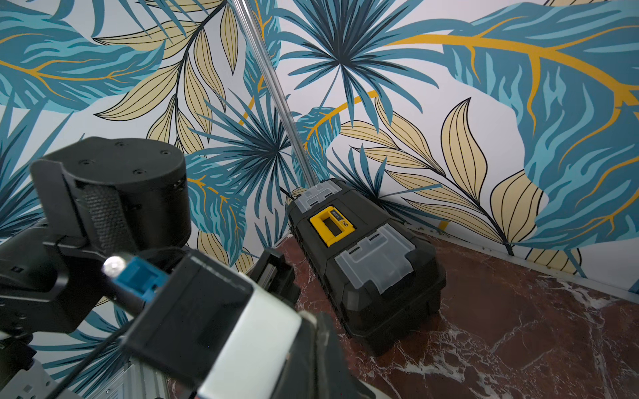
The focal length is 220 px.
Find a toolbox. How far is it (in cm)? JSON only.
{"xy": [380, 273], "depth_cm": 38.3}
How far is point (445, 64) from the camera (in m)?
0.423
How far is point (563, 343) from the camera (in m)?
0.375
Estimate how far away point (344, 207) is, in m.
0.563
